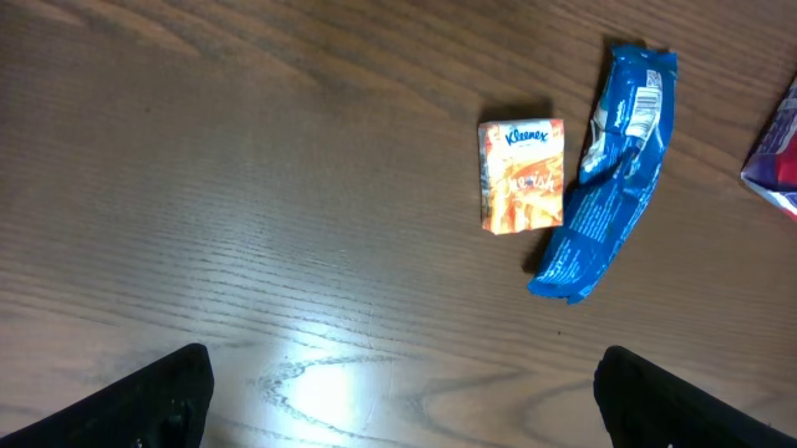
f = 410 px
### Suppose the blue wrapper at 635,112 gets towed away from the purple package. Which side of the blue wrapper is at the front, left or right?
Left

### For someone looking through this camera's viewfinder, is the blue wrapper on their left or right?
Right

### Scanning the photo from the right edge inward, does the purple package show up earlier than the orange packet at 521,144?
Yes

